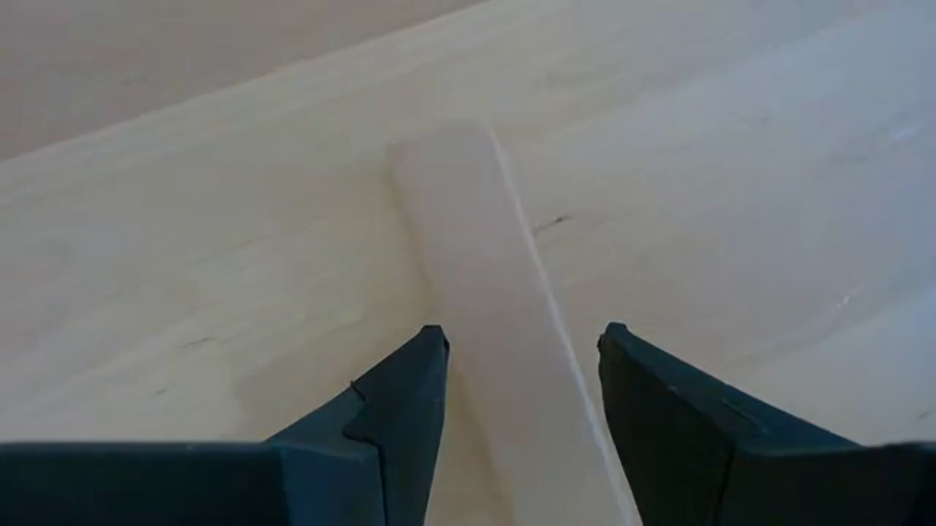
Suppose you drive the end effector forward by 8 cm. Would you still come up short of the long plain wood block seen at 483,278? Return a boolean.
False
